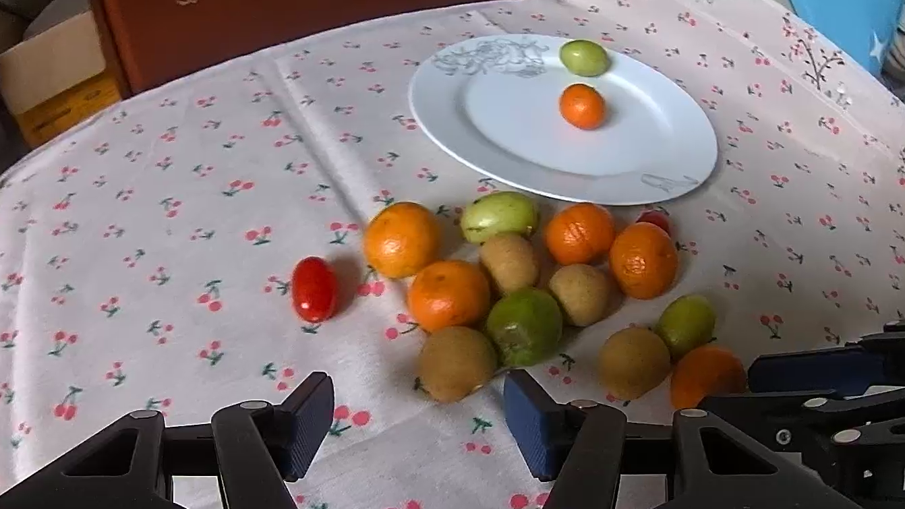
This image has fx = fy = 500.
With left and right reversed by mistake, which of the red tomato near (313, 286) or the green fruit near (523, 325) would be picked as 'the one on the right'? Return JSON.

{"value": "the red tomato"}

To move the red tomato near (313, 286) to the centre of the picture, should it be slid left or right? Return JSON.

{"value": "right"}

